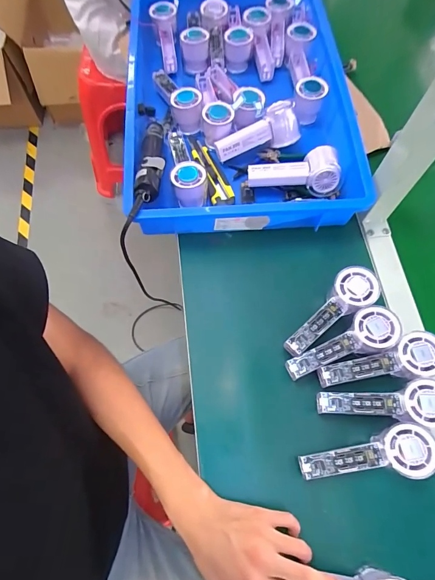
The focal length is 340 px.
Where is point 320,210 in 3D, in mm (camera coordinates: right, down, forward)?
(152, -116, 530)

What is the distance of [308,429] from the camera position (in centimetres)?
45.4

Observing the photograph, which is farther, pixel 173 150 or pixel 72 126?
pixel 72 126

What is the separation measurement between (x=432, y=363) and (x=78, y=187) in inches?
71.26

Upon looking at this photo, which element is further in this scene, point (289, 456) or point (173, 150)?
point (173, 150)

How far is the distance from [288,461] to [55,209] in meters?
1.836

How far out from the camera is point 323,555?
40.1 centimetres

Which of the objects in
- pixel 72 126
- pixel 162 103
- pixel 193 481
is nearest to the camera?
pixel 193 481

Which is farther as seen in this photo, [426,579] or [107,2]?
[107,2]

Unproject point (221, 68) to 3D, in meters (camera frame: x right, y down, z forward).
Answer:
(0.005, -0.438, 0.714)

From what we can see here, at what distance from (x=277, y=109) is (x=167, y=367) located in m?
0.496

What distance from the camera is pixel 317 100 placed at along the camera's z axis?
25.84 inches

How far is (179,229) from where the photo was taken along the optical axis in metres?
0.559

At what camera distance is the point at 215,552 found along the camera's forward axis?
350 mm

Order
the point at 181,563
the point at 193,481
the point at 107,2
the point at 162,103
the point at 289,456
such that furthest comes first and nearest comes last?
the point at 107,2, the point at 162,103, the point at 181,563, the point at 289,456, the point at 193,481

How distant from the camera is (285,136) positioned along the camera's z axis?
2.060 feet

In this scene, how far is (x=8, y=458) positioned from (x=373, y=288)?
0.454 metres

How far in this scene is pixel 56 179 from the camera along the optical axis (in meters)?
1.850

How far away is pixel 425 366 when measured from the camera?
0.437 metres

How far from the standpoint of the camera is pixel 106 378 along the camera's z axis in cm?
41.9

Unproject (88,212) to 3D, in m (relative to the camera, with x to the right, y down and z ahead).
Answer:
(-0.677, -0.403, 1.787)

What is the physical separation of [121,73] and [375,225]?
1.046 metres

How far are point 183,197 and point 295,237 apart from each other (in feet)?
0.641
